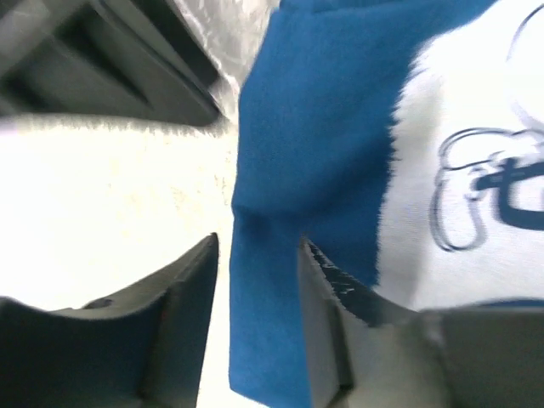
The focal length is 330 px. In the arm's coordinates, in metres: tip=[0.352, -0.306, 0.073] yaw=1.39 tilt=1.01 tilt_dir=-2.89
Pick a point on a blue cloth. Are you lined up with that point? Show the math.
Blue cloth: at (327, 76)
Where the gripper would land if lowered vertically: (292, 240)
Offset right in the image ~ 0.020 m
Offset up in the image ~ 0.082 m
Image right, in the arm's axes = (cos(yaw), sin(yaw)) = (cos(1.39), sin(1.39)) = (0.180, 0.984)
Image up, in the arm's axes = (-sin(yaw), cos(yaw)) = (-0.984, 0.180)
Move = offset right * image right + offset up * image up = 0.020 * (0.180, 0.984) + 0.082 * (-0.984, 0.180) = (-0.077, 0.034) m
Goal = tip + move = (0.352, -0.306) + (-0.077, 0.034) = (0.275, -0.272) m
Length of the move = sqrt((-0.077)**2 + 0.034**2) = 0.084 m
Lined up (within 0.02 m)? 0.084 >= 0.02, so no
